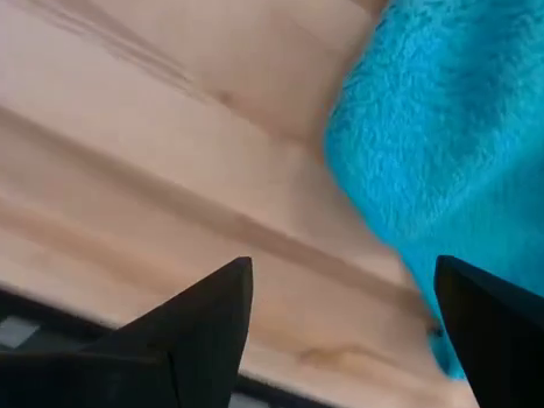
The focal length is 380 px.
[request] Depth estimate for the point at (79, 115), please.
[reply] roughly 147 millimetres
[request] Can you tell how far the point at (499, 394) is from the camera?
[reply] roughly 71 millimetres
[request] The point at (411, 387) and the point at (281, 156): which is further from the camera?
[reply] the point at (411, 387)
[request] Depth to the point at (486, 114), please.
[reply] roughly 124 millimetres
